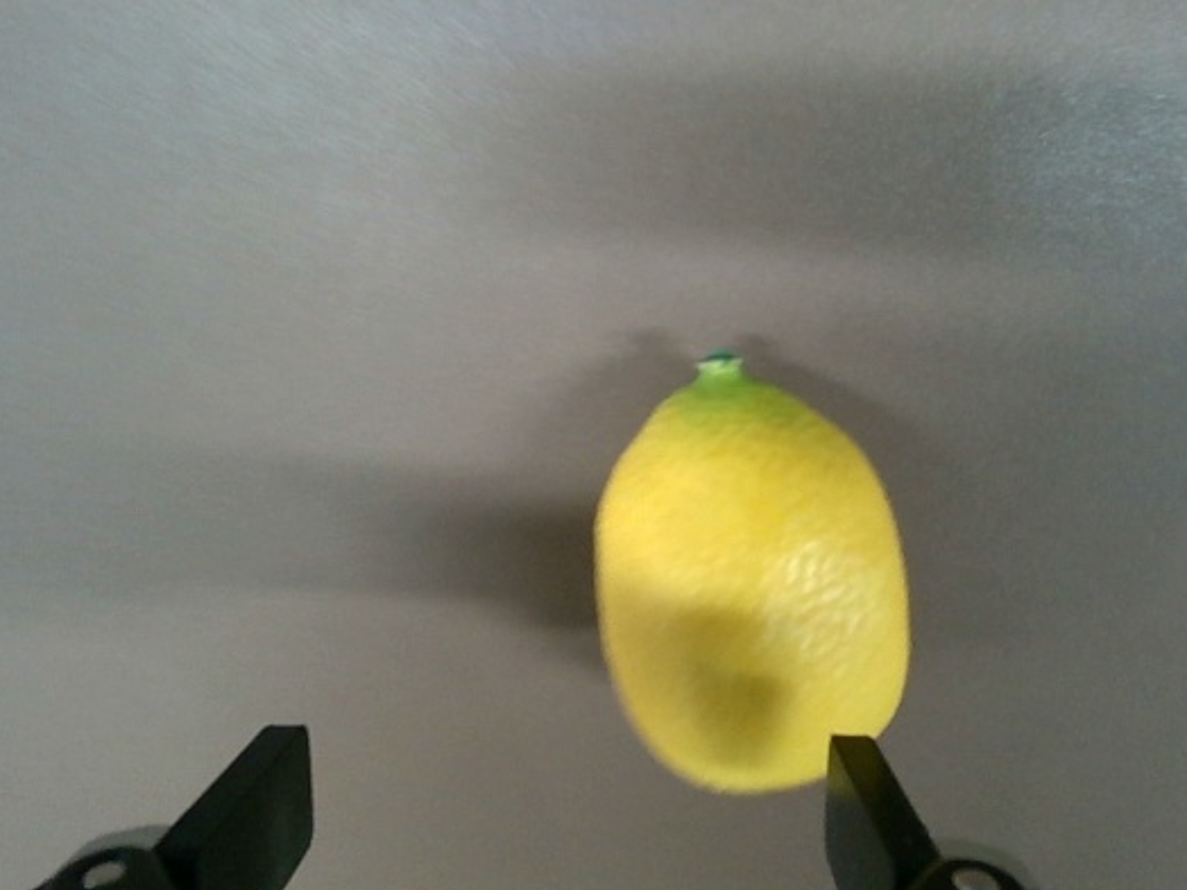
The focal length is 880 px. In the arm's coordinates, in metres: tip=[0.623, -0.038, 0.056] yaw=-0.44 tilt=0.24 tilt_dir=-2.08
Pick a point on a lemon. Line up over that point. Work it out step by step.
Lemon: pixel (746, 542)
Spot straight below the gripper: (588, 613)
Offset right in the image ~ 0.032 m
Offset up in the image ~ 0.044 m
Image right, in the arm's axes = (cos(yaw), sin(yaw)) = (cos(-0.44), sin(-0.44)) = (0.905, -0.426)
Image up, in the arm's axes = (-sin(yaw), cos(yaw)) = (0.426, 0.905)
Move = offset right * image right + offset up * image up = 0.032 * (0.905, -0.426) + 0.044 * (0.426, 0.905) = (0.048, 0.026) m
Target = tip + move = (0.623, -0.038) + (0.048, 0.026) = (0.671, -0.012) m
Length of the move = sqrt(0.048**2 + 0.026**2) = 0.055 m
Already lined up (within 0.02 m)? 0.055 >= 0.02, so no
